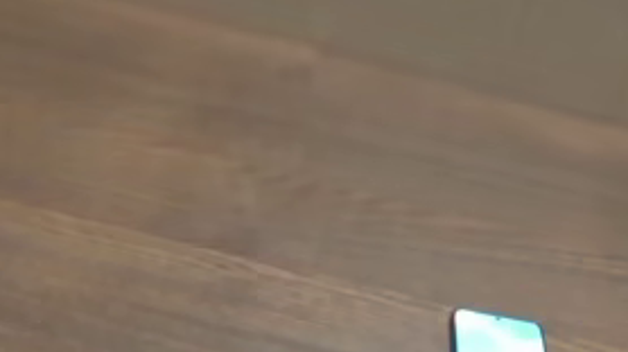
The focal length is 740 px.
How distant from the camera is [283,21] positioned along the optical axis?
0.884 meters

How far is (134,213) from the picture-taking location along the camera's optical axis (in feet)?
2.018

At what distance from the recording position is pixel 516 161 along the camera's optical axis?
78.3cm

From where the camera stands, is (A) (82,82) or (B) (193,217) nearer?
(B) (193,217)

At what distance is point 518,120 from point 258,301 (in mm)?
427

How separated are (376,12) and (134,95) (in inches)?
11.65

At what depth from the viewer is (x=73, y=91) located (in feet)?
2.405

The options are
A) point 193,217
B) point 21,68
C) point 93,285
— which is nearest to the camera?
point 93,285

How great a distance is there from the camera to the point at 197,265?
58.2 centimetres

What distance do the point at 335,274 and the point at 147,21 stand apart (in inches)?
16.54

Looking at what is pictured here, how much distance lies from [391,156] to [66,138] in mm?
312

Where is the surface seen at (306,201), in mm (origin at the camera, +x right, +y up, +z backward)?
(-7, -24, -667)

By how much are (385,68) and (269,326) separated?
42.7cm

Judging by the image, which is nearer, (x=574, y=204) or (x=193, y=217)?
(x=193, y=217)

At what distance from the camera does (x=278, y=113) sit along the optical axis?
2.518 ft

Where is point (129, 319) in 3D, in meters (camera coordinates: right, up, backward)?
(-0.133, -0.104, -0.531)

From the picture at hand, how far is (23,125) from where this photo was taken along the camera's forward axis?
67.8 centimetres

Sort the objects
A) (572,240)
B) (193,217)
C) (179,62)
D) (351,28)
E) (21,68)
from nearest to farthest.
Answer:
(193,217)
(572,240)
(21,68)
(179,62)
(351,28)

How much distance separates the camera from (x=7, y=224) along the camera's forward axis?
0.580m

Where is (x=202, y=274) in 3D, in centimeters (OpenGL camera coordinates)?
(-8.8, -7.8, -57.7)

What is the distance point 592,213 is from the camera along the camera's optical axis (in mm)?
736

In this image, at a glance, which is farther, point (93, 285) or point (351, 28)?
point (351, 28)

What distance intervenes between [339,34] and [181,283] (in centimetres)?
42.5
